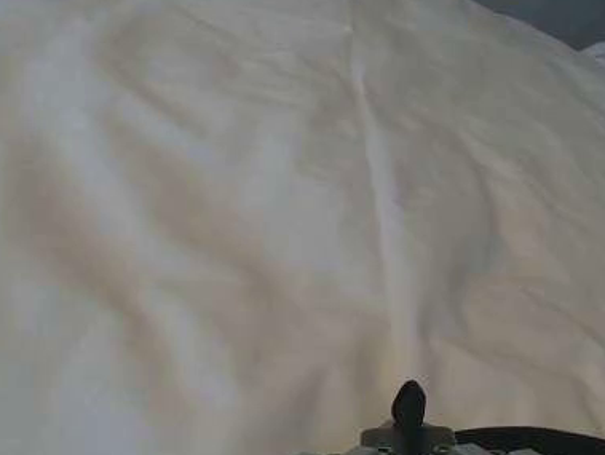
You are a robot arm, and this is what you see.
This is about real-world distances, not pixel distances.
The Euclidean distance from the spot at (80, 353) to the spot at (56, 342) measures 1 centimetre.
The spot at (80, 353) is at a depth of 21 centimetres.
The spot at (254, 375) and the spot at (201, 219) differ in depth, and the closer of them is the spot at (254, 375).
